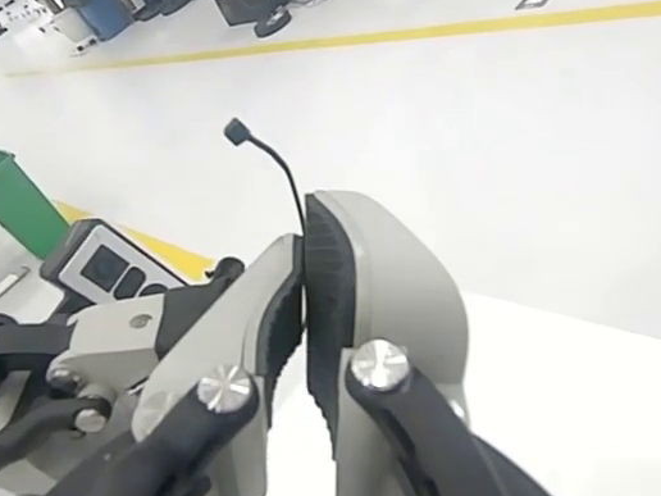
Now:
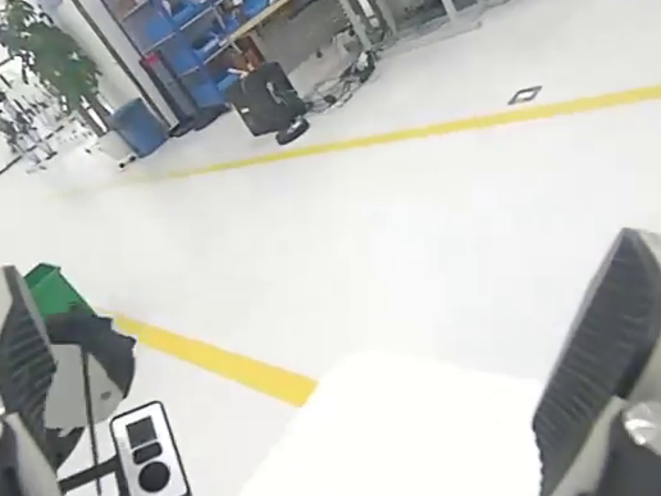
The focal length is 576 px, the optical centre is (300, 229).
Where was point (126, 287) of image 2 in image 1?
[86, 182]
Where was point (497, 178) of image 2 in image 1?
[498, 90]
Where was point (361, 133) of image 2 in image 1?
[351, 31]
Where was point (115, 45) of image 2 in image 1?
out of view
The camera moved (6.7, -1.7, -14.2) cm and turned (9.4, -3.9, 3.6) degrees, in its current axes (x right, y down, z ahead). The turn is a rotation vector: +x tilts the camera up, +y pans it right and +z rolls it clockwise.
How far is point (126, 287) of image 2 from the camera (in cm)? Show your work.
Match in image 1: (86, 182)
Lens distortion: small
With the camera's turn undone = (86, 182) rotated by (-9.4, 3.9, -3.6) degrees = (130, 289)
Disparity in x = 130 - 126 = 4 px, too small to triangulate
Estimated depth ~ 324.2 cm
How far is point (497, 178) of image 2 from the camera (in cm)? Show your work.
Match in image 1: (498, 90)
Lens distortion: small
With the camera's turn undone = (498, 90) rotated by (-9.4, 3.9, -3.6) degrees = (531, 172)
Disparity in x = 531 - 497 = 34 px
Pixels from centre = 531 - 300 = 231 px
Depth = (focal length * move right - pixels from centre * move ahead) / disparity = (576 * 6.7 - 231 * (-14.2)) / 34 = (3859.2 - (-3280.2)) / 34 = 7139.4 / 34 = 210.0 cm
